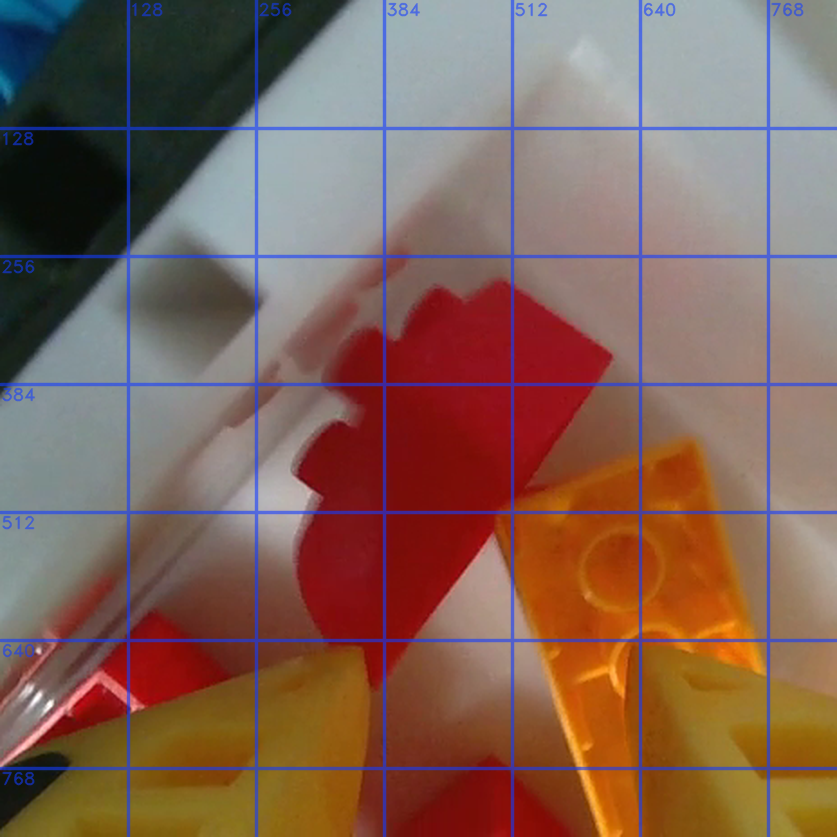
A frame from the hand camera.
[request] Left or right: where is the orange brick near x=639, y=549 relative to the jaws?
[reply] right
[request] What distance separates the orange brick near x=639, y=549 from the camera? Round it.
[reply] 11 cm
